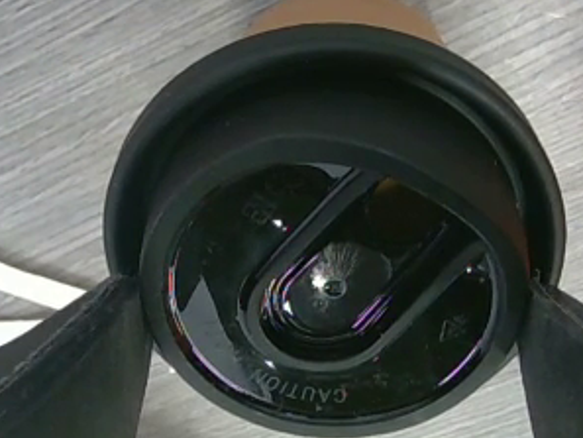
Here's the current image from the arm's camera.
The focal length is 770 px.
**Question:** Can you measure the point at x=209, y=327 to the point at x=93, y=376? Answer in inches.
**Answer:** 1.2 in

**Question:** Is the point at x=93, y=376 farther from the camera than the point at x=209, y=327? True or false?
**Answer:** false

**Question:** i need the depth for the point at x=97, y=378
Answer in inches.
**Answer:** 4.6 in

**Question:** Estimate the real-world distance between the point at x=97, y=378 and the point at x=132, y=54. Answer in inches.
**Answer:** 5.2 in

